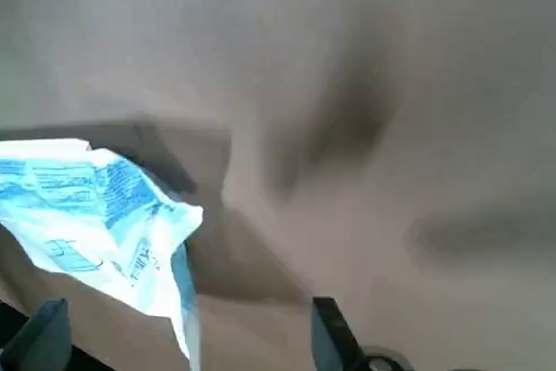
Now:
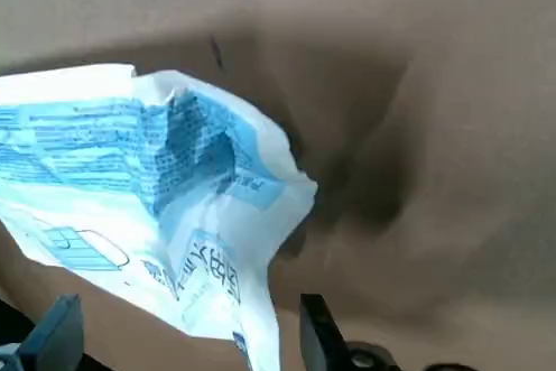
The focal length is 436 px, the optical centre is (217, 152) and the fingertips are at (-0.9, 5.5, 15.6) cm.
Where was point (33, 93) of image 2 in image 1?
[33, 153]
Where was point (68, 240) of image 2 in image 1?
[62, 248]
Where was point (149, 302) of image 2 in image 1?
[119, 293]
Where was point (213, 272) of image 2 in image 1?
[155, 267]
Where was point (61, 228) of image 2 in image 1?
[56, 240]
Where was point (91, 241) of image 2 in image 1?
[77, 248]
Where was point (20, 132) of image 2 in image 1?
[26, 176]
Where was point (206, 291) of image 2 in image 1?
[152, 281]
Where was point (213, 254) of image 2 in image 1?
[152, 255]
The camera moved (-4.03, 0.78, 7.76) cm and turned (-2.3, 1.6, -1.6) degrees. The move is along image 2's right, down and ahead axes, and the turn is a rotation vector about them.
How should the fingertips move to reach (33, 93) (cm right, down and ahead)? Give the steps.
In image 1: (33, 153)
Lens distortion: small
Corrected for the turn = (33, 153) rotated by (2.3, -1.6, 1.6) degrees = (19, 130)
Parallax in y = 130 − 93 = 37 px
Pixels from centre = 130 − 152 = -22 px
Depth = (focal length × move down − pixels from centre × move ahead) / parallax = (436 × 0.78 − (-22) × 7.76) / 37 = (340.08 − (-170.72)) / 37 = 510.8 / 37 = 13.8 cm
Right of the camera = (x − centre x) × depth / focal length = (33 − 217) × 13.8 / 436 = -5.8 cm
Down from the camera = (y − centre y) × depth / focal length = (93 − 152) × 13.8 / 436 = -1.9 cm
From the fingertips = (right, down, depth) − fingertips = (-5.8, -1.9, 13.8) − (-0.9, 5.5, 15.6) = (-4.9, -7.4, -1.8) cm
If I closed now, would that point be between the fingertips? no
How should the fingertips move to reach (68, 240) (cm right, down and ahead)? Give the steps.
In image 1: (62, 248)
Lens distortion: small, but the parallax is too slight for a reliable depth
Depth ≈ 19.1 cm
Right of the camera = (x − centre x) × depth / focal length = (68 − 217) × 19.1 / 436 = -6.5 cm
Down from the camera = (y − centre y) × depth / focal length = (240 − 152) × 19.1 / 436 = 3.9 cm
From the fingertips = (right, down, depth) − fingertips = (-6.5, 3.9, 19.1) − (-0.9, 5.5, 15.6) = (-5.6, -1.6, 3.5) cm
If I closed now, would that point be between the fingertips? no
